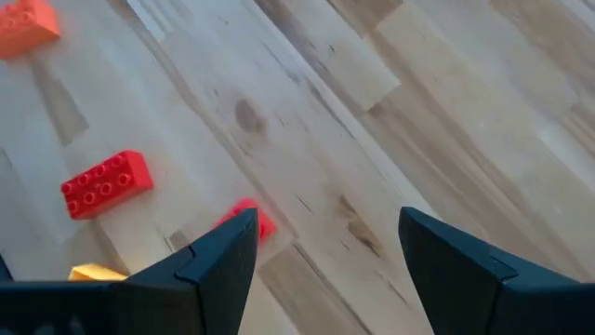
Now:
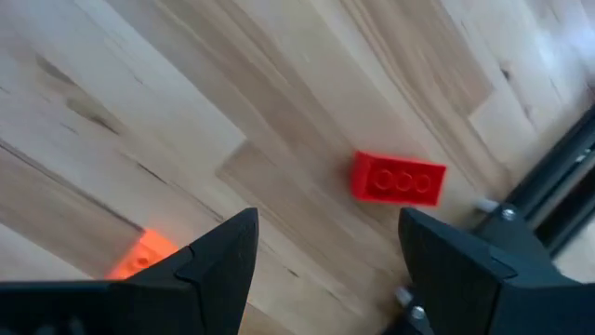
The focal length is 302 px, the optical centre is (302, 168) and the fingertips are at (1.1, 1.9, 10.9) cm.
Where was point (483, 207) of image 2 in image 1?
out of view
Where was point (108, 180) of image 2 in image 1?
[363, 294]
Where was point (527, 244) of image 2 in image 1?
out of view
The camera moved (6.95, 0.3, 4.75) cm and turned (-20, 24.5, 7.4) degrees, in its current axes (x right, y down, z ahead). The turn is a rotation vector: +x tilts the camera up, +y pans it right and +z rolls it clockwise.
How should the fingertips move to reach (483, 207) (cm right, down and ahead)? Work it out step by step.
Same point in image 1: out of view, so can't triangulate
Depth by eye ≈ 26.1 cm
Right of the camera ≈ 15.8 cm
Down from the camera ≈ 3.5 cm
From the fingertips = (right, down, depth) - fingertips = (15.8, 3.5, 26.1) - (1.1, 1.9, 10.9) = (14.7, 1.6, 15.2) cm
Is that point where the fingertips would close? no
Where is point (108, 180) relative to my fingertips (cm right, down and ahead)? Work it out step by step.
Same point in image 1: (363, 294)
Lens distortion: small
Without the rotation = (363, 294) rotated by (20, -24.5, -7.4) degrees = (239, 181)
Parallax in x = 239 - 108 = 131 px
Pixels from centre = 239 - 302 = -63 px
Depth = (focal length × move right - pixels from centre × move ahead) / parallax = (302 × 6.95 - (-63) × 4.75) / 131 = (2098.9 - (-299.25)) / 131 = 2398.15 / 131 = 18.3 cm
Right of the camera ≈ -11.9 cm
Down from the camera ≈ 0.8 cm
From the fingertips = (right, down, depth) - fingertips = (-11.9, 0.8, 18.3) - (1.1, 1.9, 10.9) = (-13.0, -1.1, 7.4) cm
Is that point where the fingertips would close? no
